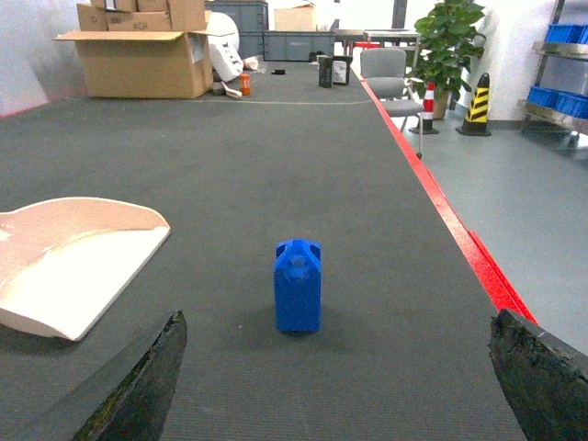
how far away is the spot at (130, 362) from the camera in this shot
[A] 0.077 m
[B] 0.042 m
[A] 0.077 m
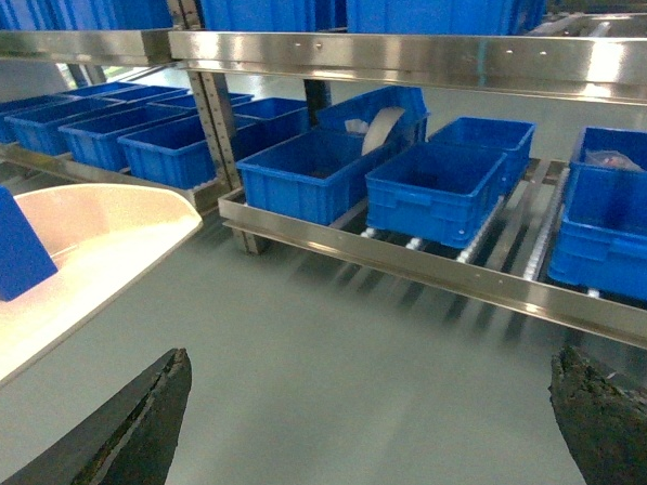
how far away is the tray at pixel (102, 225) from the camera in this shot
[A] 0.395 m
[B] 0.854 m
[A] 0.395 m
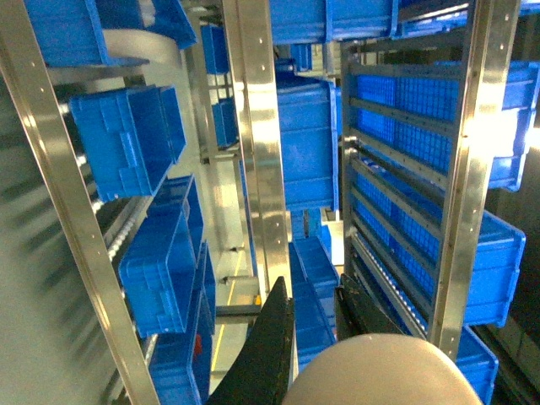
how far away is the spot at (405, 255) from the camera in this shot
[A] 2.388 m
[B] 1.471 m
[B] 1.471 m
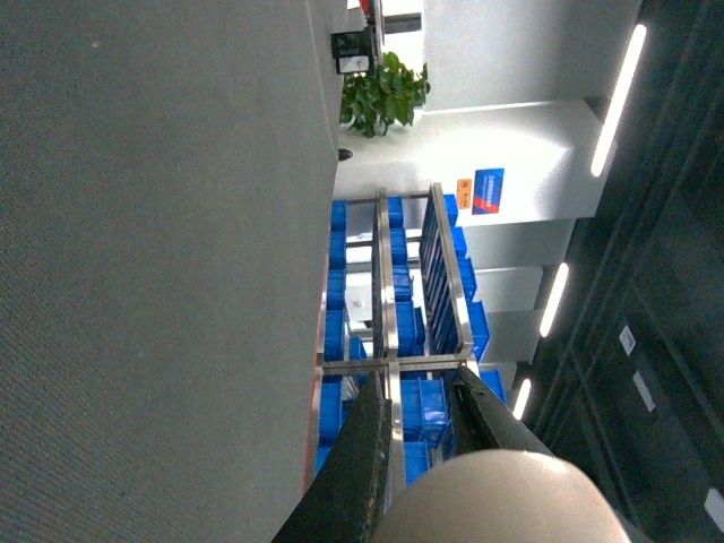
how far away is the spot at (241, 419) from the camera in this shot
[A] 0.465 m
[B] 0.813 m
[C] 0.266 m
[A] 0.465 m
